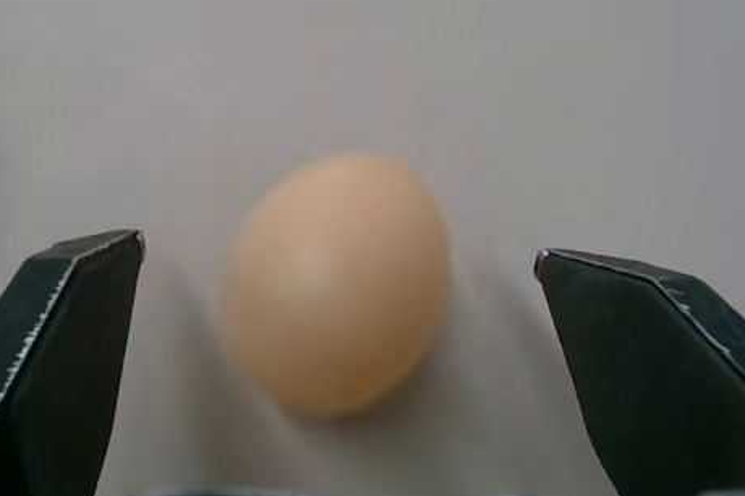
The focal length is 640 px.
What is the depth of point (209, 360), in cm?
11.7
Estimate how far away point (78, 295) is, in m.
0.070
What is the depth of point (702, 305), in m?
0.069
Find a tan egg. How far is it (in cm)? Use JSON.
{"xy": [334, 299], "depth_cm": 10.2}
